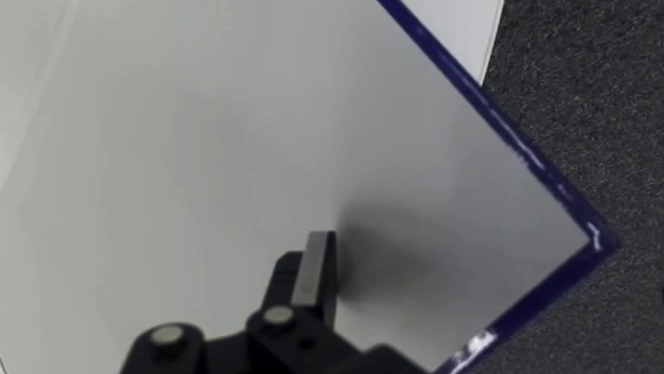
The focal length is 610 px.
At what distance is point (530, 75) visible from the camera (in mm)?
1011

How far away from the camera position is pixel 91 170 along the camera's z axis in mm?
233

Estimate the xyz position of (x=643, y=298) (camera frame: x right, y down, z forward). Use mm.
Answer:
(670, 241, 1261)

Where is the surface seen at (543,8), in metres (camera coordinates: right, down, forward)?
(0.339, -0.286, 0.943)

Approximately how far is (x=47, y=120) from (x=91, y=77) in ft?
0.13

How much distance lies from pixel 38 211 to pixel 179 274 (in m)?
0.10

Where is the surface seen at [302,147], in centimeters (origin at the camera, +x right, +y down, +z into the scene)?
(-0.7, -1.1, 16.0)

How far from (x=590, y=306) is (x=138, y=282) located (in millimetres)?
1274

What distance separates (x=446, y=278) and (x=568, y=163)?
1.05m

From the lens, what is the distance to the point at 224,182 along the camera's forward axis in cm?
18.1

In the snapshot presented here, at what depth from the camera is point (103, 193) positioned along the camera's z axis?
0.746ft

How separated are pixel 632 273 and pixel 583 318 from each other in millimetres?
159

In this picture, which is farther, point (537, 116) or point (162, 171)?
point (537, 116)

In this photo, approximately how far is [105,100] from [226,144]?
7.1 centimetres

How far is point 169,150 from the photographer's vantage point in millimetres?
199

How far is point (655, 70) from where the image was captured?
970 mm

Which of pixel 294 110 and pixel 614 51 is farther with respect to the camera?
pixel 614 51

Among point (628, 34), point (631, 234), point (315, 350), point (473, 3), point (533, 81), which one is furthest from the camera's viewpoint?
point (631, 234)

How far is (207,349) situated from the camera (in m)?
0.11

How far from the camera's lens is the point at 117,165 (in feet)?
0.72

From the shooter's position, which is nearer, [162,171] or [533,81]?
[162,171]

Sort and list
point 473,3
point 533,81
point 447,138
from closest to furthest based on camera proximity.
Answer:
point 447,138 → point 473,3 → point 533,81

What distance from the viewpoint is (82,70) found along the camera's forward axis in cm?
23.6
